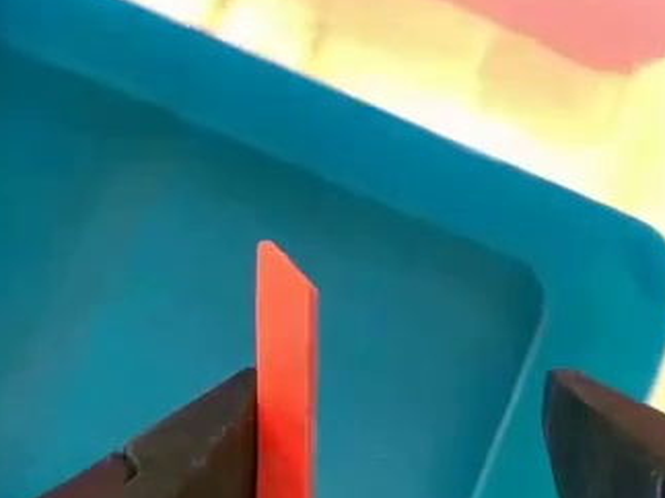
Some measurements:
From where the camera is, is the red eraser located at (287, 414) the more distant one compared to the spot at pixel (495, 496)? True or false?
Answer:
false
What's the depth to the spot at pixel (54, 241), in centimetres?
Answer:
roughly 22.6 cm
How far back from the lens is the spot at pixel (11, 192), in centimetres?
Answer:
roughly 22.6 cm
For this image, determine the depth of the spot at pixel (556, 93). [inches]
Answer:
roughly 9.5 in
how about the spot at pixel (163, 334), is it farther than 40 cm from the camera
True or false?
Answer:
false
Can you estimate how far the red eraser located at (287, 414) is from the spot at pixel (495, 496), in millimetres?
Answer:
roughly 157 mm
